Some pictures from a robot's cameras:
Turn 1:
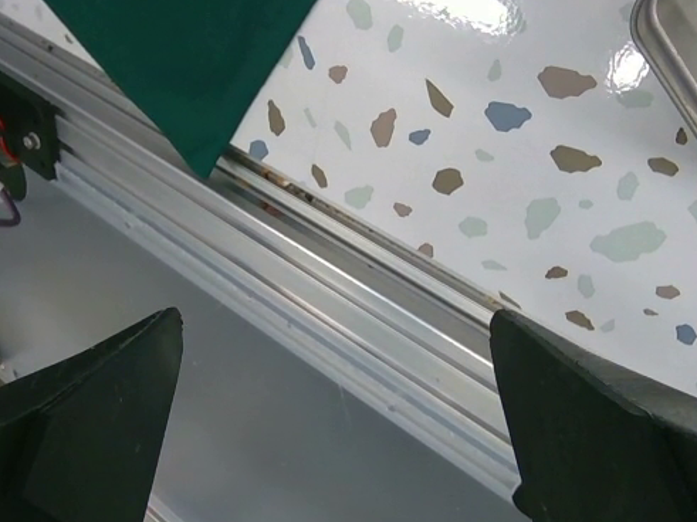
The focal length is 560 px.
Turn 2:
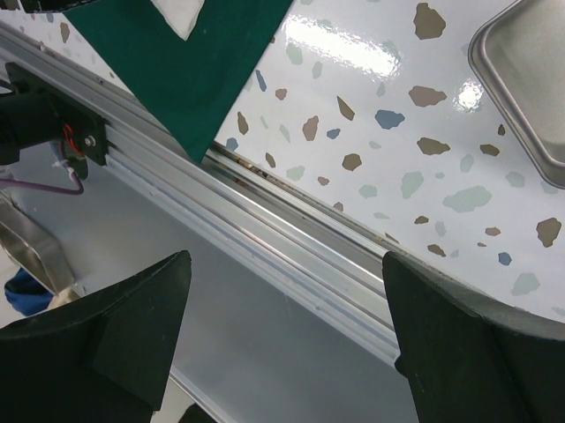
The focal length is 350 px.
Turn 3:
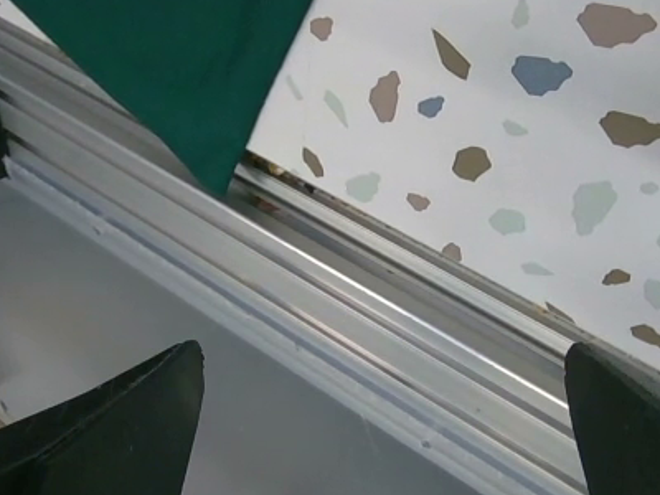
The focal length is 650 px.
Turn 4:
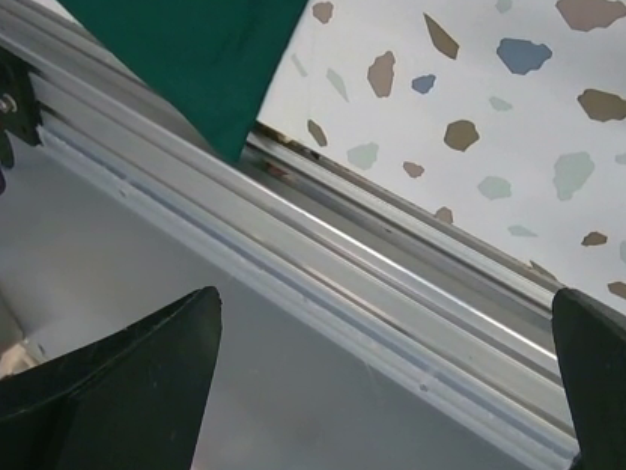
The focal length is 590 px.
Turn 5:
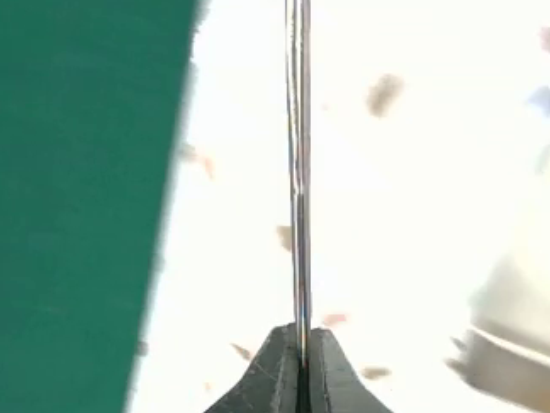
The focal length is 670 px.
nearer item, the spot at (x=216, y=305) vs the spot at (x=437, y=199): The spot at (x=437, y=199).
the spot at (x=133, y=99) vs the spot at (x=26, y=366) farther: The spot at (x=26, y=366).
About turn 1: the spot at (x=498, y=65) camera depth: 9 inches.
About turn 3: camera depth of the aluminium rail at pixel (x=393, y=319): 12 inches.
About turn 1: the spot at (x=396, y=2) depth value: 9 inches.
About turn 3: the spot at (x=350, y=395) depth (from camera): 14 inches.
